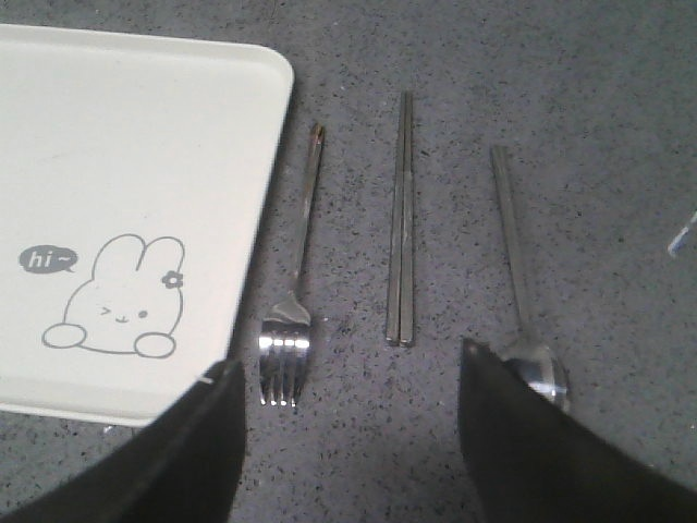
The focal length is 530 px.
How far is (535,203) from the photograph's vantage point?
321 mm

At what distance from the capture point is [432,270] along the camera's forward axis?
0.296m

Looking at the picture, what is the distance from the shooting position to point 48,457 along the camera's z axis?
0.242 m

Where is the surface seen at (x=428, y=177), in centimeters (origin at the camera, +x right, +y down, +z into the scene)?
(5.2, -4.5, 33.2)

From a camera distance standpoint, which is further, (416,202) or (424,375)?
(416,202)

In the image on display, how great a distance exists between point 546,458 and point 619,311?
239mm

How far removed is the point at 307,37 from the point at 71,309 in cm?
25.5

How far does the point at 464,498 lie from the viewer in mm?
234

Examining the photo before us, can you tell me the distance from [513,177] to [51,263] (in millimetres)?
272

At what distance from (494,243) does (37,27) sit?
1.173 feet

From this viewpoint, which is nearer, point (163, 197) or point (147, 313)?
point (147, 313)

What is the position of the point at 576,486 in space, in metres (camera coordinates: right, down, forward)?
(0.028, 0.029, 0.067)

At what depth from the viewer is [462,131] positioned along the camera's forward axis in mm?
354

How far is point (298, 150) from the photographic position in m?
0.344

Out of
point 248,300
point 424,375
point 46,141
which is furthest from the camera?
point 46,141

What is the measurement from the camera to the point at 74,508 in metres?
0.064

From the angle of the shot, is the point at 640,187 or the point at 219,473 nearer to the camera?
the point at 219,473

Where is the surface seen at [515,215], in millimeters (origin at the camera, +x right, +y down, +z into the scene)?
(101, -20, 317)

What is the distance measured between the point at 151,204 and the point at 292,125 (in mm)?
104

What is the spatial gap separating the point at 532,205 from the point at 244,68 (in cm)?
21.9

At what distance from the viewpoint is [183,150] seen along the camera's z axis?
0.342 m

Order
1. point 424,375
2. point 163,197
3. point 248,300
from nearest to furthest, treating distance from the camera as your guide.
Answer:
point 424,375
point 248,300
point 163,197

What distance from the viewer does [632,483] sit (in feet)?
0.220
